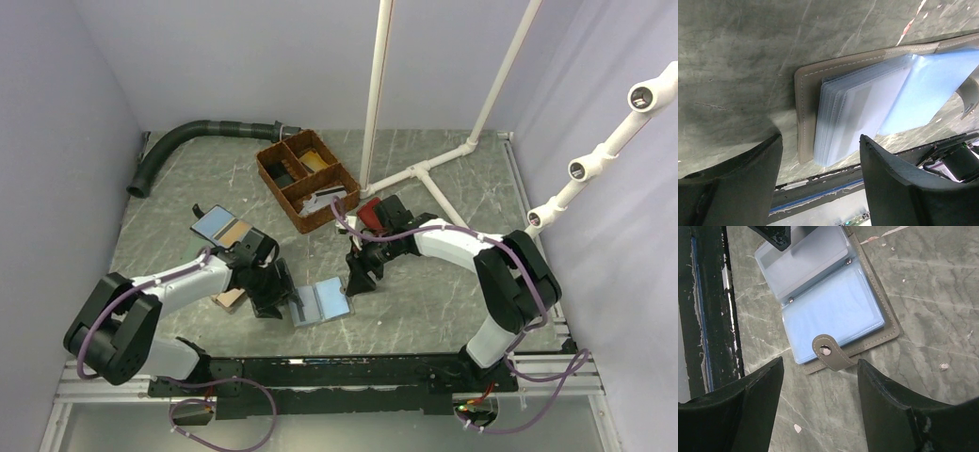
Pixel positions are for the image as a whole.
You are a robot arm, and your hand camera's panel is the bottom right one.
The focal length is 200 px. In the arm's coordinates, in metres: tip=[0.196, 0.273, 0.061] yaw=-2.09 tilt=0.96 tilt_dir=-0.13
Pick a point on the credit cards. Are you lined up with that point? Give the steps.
Credit cards: at (810, 261)
Where the gripper would land, going straight down: (830, 361)
Gap right in the image ≈ -0.030 m
Gap up in the image ≈ 0.091 m
Image right, in the arm's axes = (cos(yaw), sin(yaw)) = (cos(-2.09), sin(-2.09)) = (-0.496, -0.868)
Image up, in the arm's axes = (-sin(yaw), cos(yaw)) = (0.868, -0.496)
Move = gap right · image right + gap up · image up = -0.030 · (-0.496, -0.868) + 0.091 · (0.868, -0.496) = (0.094, -0.019) m
Goal = tip + move = (0.196, 0.273) + (0.094, -0.019) = (0.290, 0.254) m
Distance to move = √(0.094² + (-0.019)²) = 0.096 m
Lined up (within 0.02 m)? 0.096 ≥ 0.02, so no
